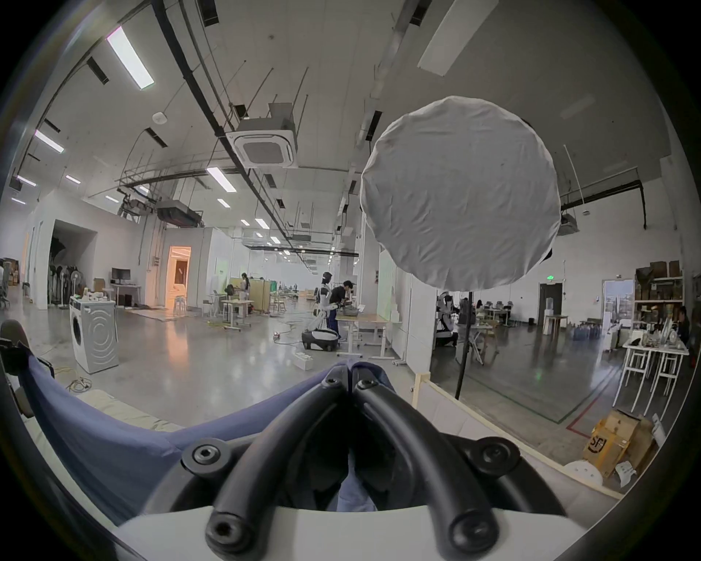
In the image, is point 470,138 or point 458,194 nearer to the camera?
point 470,138

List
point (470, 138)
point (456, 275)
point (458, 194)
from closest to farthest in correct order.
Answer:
point (470, 138), point (458, 194), point (456, 275)

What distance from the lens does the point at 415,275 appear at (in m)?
0.952

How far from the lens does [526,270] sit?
2.056 ft

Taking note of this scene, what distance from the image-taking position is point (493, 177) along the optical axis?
0.529 metres

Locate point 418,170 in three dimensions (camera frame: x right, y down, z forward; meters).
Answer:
(0.247, -0.405, 0.664)

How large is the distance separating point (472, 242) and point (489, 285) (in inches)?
8.25

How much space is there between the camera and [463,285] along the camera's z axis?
2.735 feet

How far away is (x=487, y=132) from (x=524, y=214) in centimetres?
30.4

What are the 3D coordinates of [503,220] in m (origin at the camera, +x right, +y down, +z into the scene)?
(0.545, -0.214, 0.590)

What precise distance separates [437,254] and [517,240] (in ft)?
1.123

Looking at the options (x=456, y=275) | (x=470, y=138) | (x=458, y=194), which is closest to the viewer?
(x=470, y=138)

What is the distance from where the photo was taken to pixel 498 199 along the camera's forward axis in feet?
1.838

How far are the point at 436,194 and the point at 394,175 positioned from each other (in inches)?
7.09

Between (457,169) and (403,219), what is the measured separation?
307 millimetres

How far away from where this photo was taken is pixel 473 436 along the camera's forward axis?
47.4 cm

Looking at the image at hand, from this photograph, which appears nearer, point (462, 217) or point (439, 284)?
point (462, 217)

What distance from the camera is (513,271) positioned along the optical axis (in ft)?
2.170

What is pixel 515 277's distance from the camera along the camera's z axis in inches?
26.26

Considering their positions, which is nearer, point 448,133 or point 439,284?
point 448,133

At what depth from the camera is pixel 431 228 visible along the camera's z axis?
775mm

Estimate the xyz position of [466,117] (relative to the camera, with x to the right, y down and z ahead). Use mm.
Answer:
(363, -517, 451)

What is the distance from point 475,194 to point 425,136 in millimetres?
266
